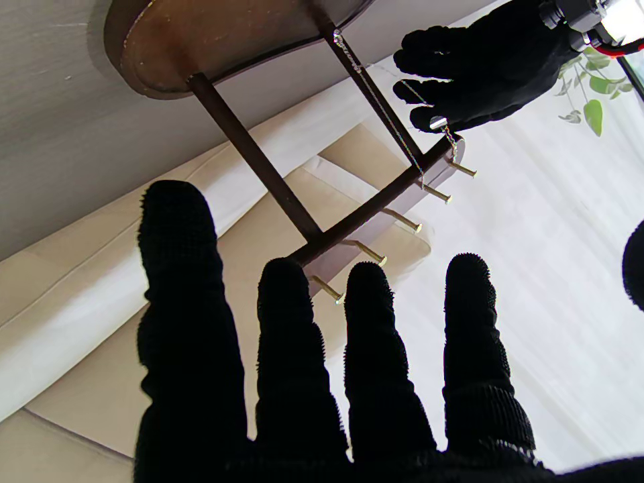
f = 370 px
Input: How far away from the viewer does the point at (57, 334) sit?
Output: Estimated at 42.3cm.
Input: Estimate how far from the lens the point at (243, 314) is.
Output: Maybe 45.9cm.
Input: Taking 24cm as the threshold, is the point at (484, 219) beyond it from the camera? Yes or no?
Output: Yes.
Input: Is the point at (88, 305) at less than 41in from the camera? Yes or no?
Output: Yes.
